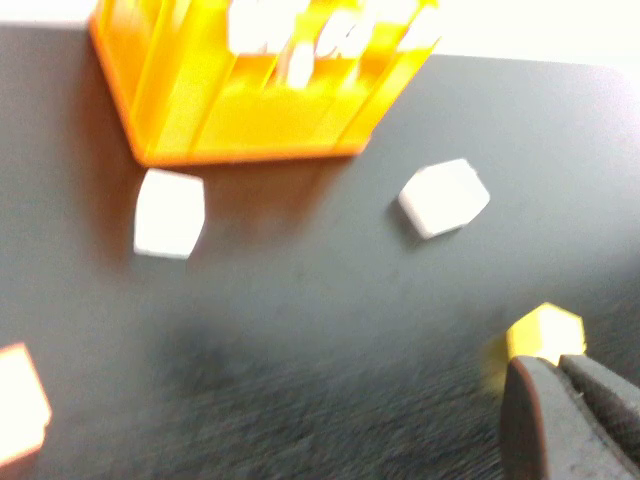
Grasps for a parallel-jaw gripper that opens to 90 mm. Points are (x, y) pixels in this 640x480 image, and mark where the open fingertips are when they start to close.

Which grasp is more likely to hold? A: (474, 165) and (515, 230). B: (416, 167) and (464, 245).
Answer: B

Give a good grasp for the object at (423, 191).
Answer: [[425, 168], [472, 239]]

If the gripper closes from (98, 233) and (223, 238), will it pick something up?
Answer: Yes

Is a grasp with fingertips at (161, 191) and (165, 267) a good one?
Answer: No

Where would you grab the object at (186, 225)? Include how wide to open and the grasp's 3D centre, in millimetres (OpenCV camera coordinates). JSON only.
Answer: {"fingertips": [[112, 209], [213, 234]], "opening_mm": 67, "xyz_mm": [-102, -17, 406]}

